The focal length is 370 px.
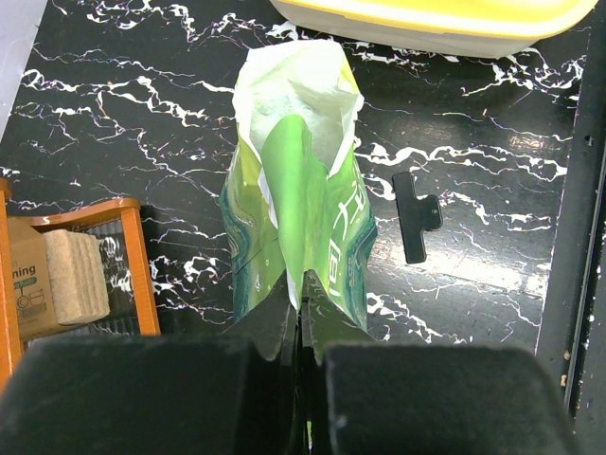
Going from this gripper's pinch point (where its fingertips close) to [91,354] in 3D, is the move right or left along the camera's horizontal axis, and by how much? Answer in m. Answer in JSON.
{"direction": "left", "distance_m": 0.017}

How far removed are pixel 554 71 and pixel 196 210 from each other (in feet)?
1.446

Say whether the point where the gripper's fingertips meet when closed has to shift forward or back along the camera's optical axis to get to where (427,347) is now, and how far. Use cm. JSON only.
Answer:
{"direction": "back", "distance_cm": 11.5}

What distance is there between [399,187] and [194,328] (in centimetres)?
28.4

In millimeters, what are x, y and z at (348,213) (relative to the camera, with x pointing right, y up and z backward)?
(29, 11, -241)

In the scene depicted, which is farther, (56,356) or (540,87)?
(540,87)

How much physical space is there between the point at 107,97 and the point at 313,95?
40.4 centimetres

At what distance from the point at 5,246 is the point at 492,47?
49.3 centimetres

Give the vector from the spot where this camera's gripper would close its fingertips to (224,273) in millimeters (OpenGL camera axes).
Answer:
(-91, -30, -281)

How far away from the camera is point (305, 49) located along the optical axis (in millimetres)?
204

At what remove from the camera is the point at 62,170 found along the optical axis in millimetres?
480

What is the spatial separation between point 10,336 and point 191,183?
9.33 inches

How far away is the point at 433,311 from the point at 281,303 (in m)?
0.330

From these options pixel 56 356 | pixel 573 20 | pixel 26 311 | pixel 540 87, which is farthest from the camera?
pixel 540 87

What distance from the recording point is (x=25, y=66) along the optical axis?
1.675 feet

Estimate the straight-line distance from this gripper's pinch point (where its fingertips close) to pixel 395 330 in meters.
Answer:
0.280

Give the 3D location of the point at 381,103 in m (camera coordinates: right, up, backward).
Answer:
(0.090, 0.149, -0.432)

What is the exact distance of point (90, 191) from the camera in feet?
1.543

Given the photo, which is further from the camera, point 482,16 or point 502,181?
point 502,181

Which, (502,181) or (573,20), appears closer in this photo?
(573,20)

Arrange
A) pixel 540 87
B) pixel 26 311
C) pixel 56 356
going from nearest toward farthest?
pixel 56 356, pixel 26 311, pixel 540 87

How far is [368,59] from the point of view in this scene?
0.441 meters

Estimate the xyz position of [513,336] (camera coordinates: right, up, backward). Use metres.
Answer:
(0.217, -0.109, -0.379)

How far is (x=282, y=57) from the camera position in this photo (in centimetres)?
20.3

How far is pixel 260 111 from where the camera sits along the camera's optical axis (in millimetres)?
194

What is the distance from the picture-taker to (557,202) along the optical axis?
39.1cm

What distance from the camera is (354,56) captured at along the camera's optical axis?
0.444 metres
